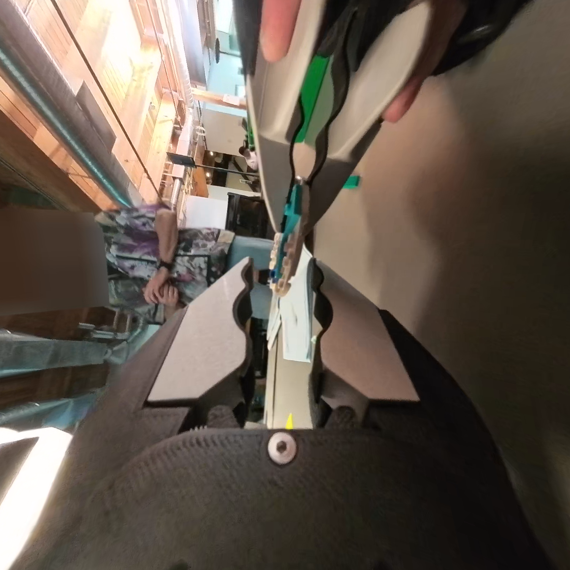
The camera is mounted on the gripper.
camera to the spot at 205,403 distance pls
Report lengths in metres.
Approximately 0.063 metres
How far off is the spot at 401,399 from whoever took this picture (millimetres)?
Approximately 63 millimetres
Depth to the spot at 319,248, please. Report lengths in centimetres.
Approximately 27.7 centimetres
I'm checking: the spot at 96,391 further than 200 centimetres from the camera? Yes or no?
Yes
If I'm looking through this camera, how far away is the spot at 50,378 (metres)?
Approximately 3.346 metres
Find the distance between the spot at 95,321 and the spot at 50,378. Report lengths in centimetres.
Approximately 100.6 centimetres
